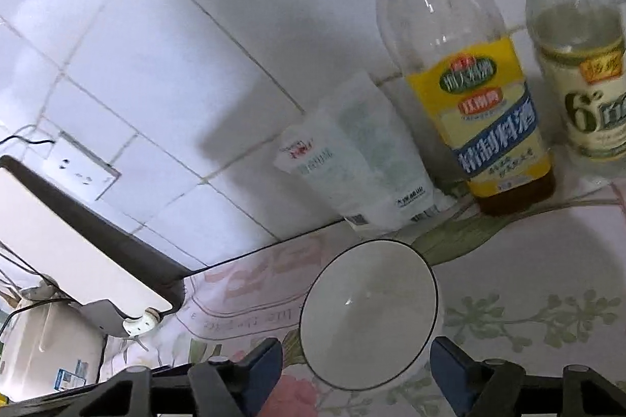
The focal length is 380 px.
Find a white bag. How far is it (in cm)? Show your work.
Position in the image: (354, 150)
Endpoints: (327, 201), (409, 134)
Apparent span = √((409 − 327)² + (201 − 134)²) = 106 px
Actual span ≈ 9.2 cm
Distance = focal length × actual span / apparent span = 380 × 9.2 / 106 = 33.0 cm
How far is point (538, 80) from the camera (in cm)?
25.9
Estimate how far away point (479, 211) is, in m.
0.330
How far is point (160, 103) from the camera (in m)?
0.298
